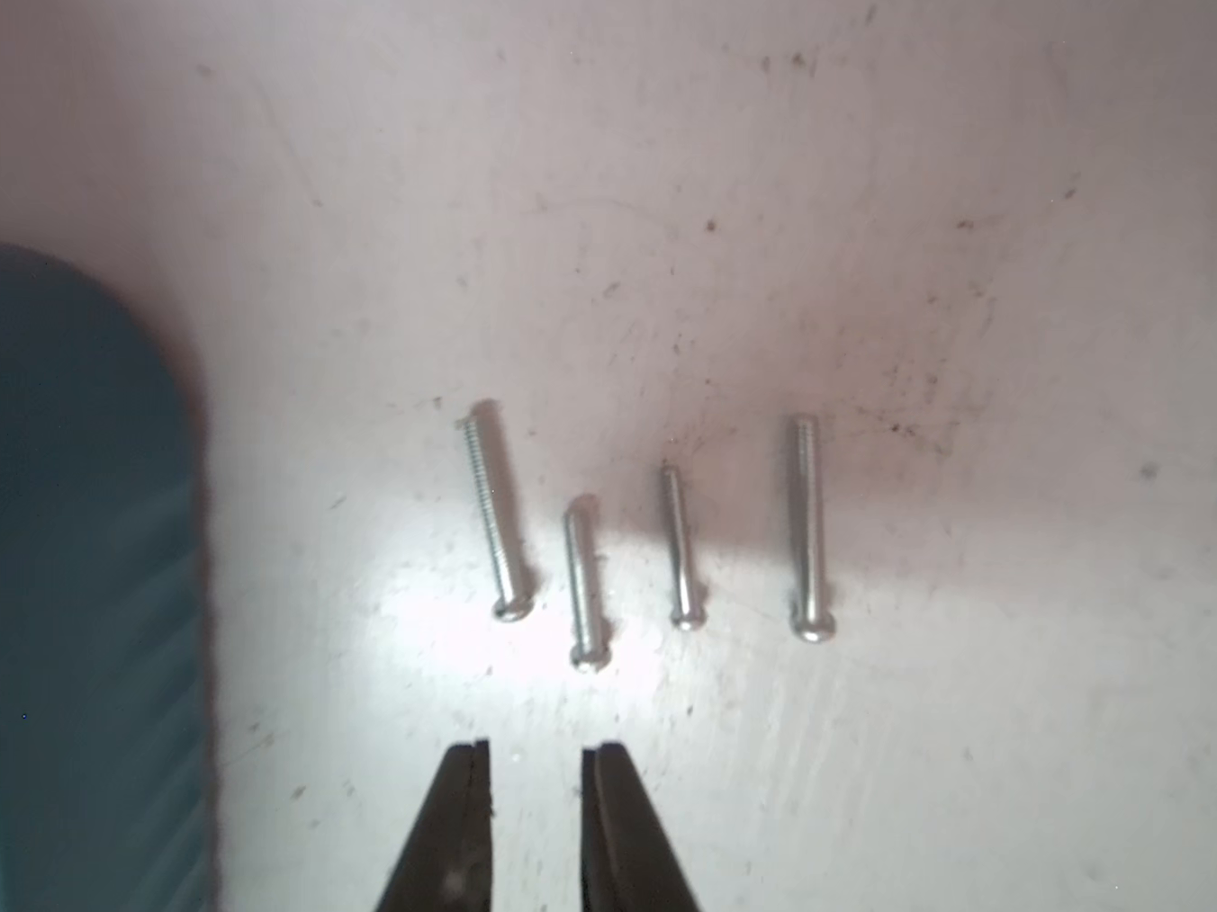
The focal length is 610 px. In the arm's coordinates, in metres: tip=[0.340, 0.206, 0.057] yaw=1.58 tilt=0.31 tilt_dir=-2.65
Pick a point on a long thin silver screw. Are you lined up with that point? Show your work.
Long thin silver screw: pixel (814, 622)
Spot straight below the gripper: (589, 638)
Error right in the picture ≈ 0.047 m
Error up in the picture ≈ 0.009 m
Picture right, in the arm's axes = (cos(yaw), sin(yaw)) = (cos(1.58), sin(1.58)) = (-0.009, 1.000)
Picture up, in the arm's axes = (-sin(yaw), cos(yaw)) = (-1.000, -0.009)
Move = error right × picture right + error up × picture up = 0.047 × (-0.009, 1.000) + 0.009 × (-1.000, -0.009) = (-0.009, 0.047) m
New position = tip + move = (0.340, 0.206) + (-0.009, 0.047) = (0.331, 0.253) m
Distance to move = √((-0.009)² + 0.047²) = 0.048 m
Lined up (within 0.02 m)? 0.048 ≥ 0.02, so no
